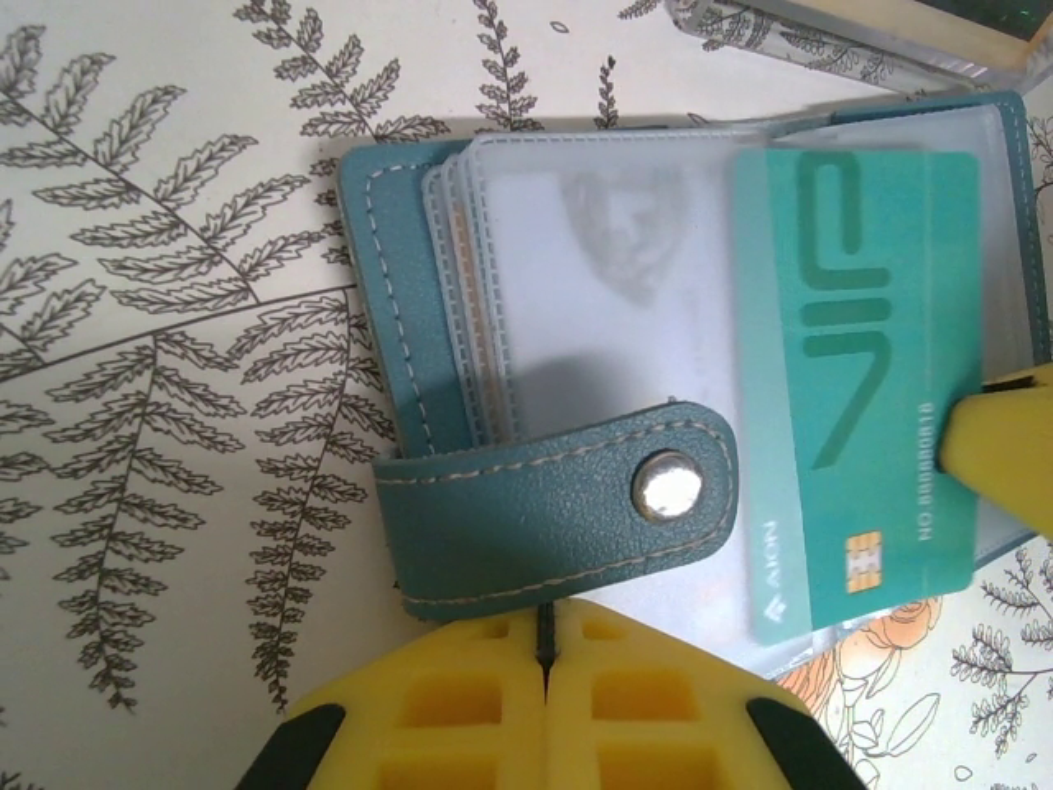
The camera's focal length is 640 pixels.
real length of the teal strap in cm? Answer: 4.6 cm
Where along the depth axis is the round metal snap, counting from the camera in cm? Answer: 8.1 cm
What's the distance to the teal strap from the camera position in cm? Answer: 7.8 cm
